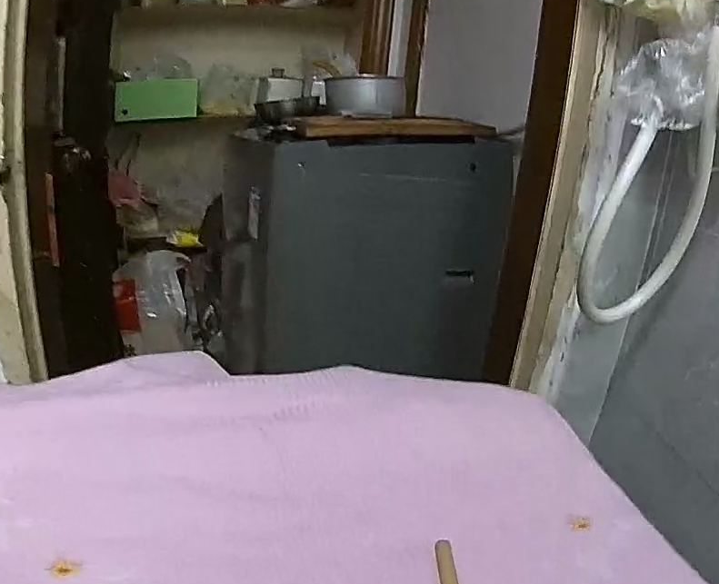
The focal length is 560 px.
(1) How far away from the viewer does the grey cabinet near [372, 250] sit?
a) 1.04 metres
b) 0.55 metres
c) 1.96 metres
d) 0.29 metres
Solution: a
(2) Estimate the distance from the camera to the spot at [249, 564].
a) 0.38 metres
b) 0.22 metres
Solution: b
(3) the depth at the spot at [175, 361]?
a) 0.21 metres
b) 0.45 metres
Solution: b
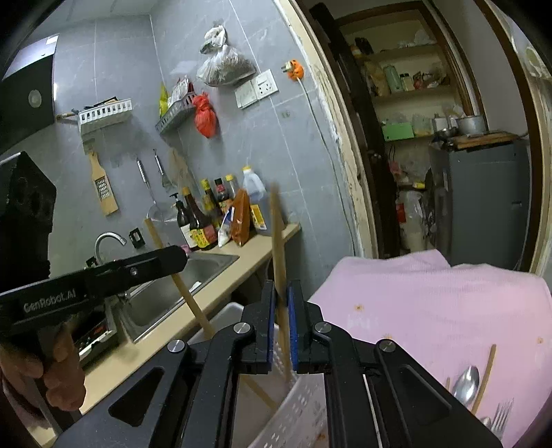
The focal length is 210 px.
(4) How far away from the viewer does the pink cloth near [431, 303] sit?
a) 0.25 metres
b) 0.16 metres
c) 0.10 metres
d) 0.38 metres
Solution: a
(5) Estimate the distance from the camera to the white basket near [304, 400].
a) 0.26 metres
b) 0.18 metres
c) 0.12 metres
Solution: c
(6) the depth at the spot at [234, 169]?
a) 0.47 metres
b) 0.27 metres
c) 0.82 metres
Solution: c
